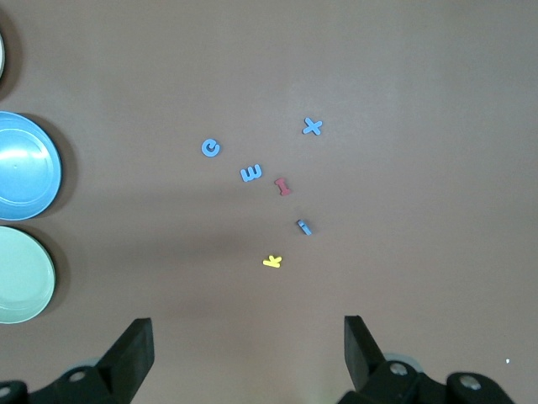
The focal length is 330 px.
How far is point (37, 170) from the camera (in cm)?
60.5
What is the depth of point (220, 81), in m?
0.579
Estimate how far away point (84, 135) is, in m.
0.599
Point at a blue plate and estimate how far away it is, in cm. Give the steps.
Pixel: (30, 167)
Edges: (30, 120), (30, 216)
Apparent size = 216 − 120 = 96 px
Actual size ≈ 17.7 cm
Distance from the camera = focal length × actual size / apparent size = 330 × 17.7 / 96 = 60.8 cm
